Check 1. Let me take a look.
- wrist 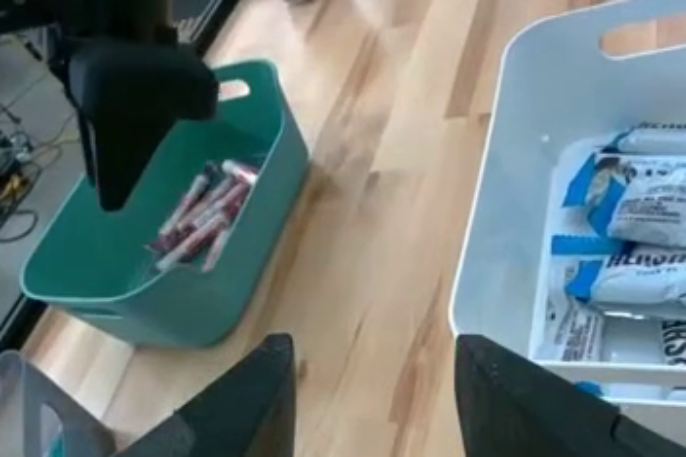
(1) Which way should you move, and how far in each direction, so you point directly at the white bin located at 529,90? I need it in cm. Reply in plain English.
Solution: Correction is 9.7cm to the right and 2.3cm up.
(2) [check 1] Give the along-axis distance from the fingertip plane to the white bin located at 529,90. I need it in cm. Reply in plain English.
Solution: It's 23.6cm.
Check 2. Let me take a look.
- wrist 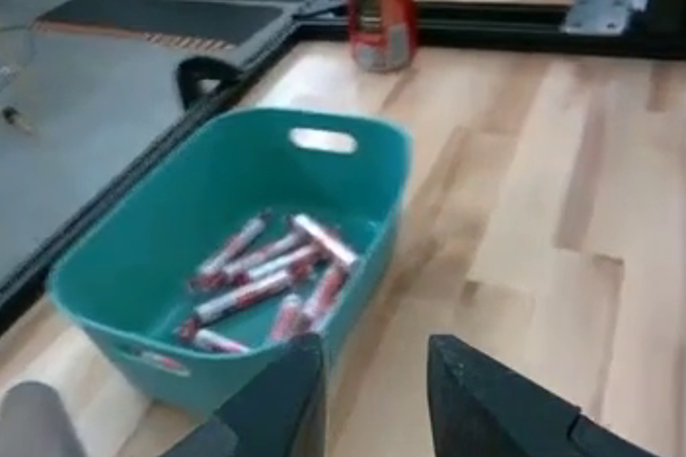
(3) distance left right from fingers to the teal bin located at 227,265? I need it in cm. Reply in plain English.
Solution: 7.2cm to the left, approximately.
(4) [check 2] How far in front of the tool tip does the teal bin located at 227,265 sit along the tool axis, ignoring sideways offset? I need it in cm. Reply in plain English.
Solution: About 29.0cm.
